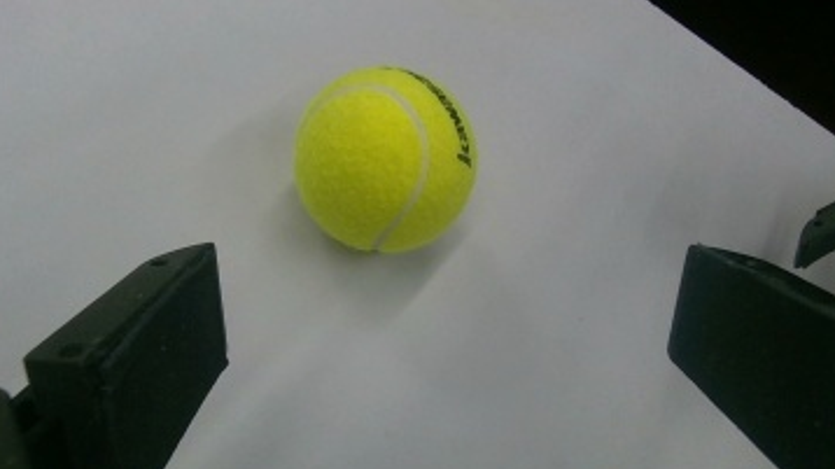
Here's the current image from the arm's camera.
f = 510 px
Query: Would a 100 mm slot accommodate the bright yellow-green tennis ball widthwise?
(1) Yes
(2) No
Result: (1)
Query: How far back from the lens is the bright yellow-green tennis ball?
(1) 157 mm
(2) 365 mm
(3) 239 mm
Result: (1)
